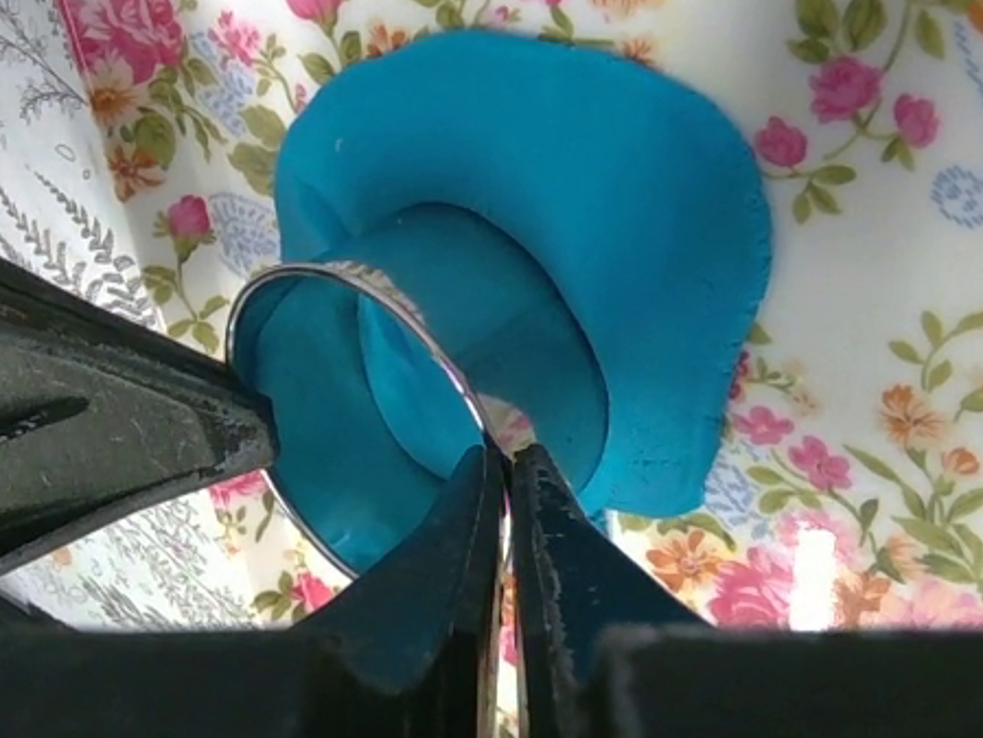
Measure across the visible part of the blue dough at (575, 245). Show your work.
Actual size ≈ 8.7 cm
Opposite edges: (357, 65), (730, 373)
Size in pixels = sqrt((730 - 357)^2 + (373 - 65)^2) = 484 px
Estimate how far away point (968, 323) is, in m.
0.130
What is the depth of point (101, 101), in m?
0.209
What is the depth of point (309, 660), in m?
0.034
